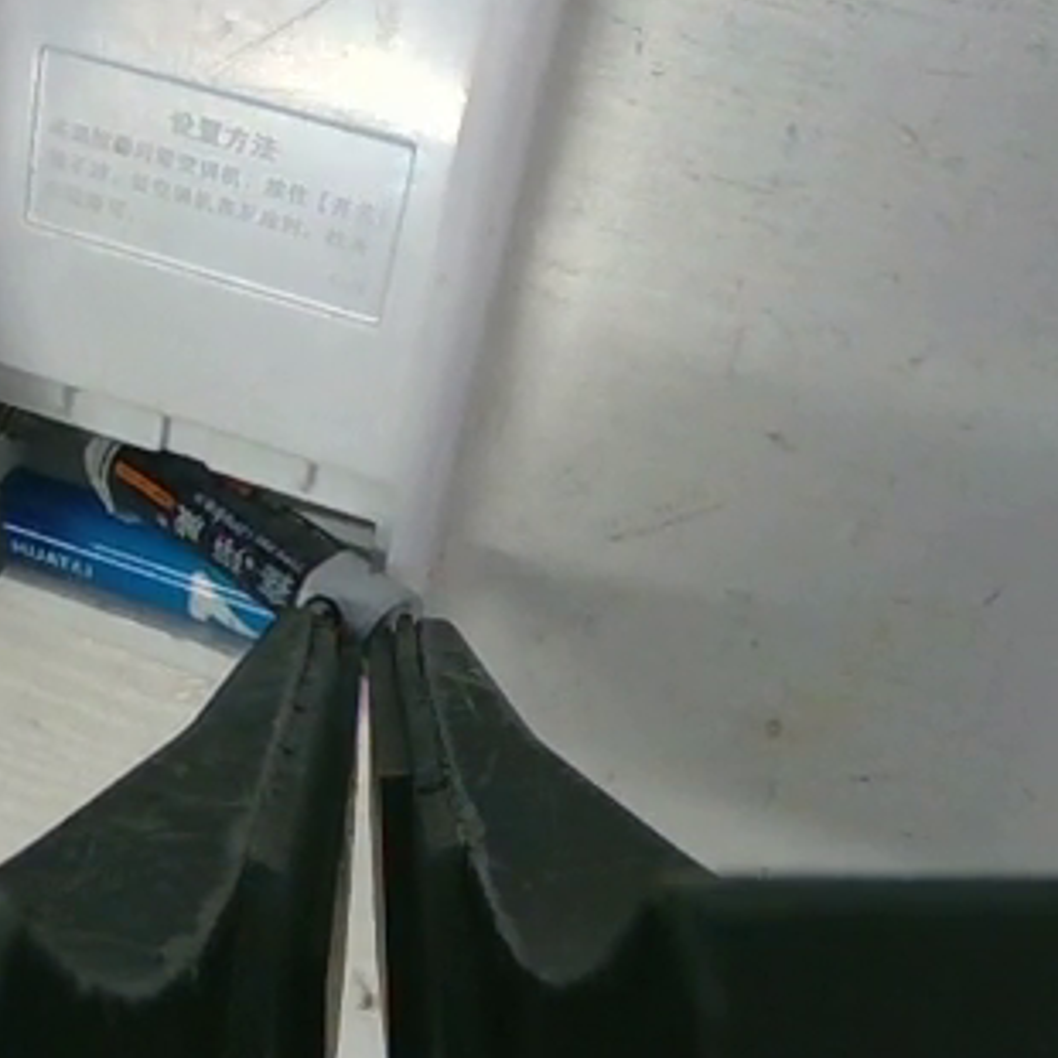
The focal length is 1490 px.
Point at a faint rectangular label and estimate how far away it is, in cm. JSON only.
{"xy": [186, 175], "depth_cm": 14.2}
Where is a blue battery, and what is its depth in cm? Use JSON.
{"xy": [66, 534], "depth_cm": 16.5}
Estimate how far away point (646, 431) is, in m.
0.157
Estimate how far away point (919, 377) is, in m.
0.147
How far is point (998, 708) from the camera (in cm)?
15.7
